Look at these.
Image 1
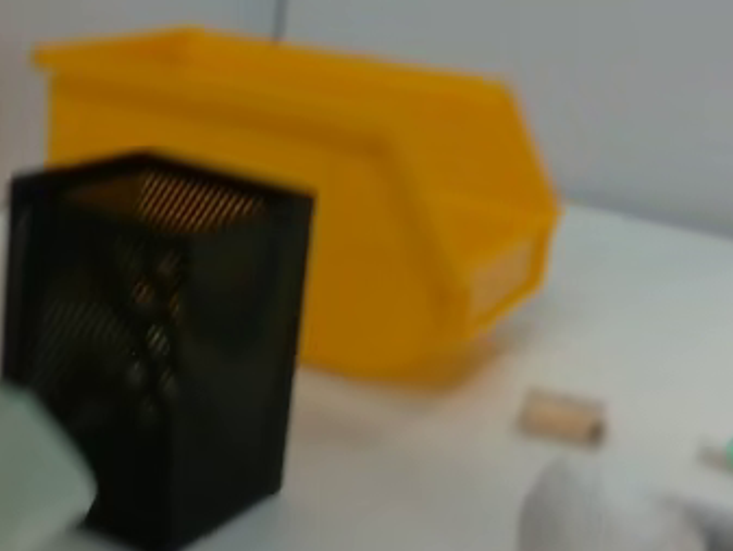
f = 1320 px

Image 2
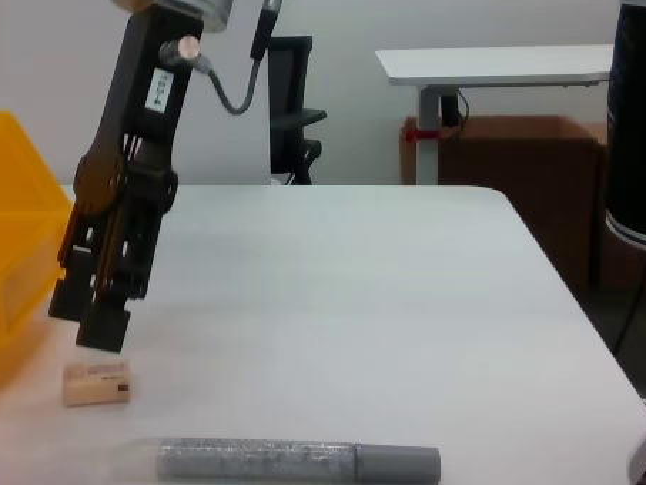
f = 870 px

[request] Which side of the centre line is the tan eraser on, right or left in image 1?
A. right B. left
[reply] A
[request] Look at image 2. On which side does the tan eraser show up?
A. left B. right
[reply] A
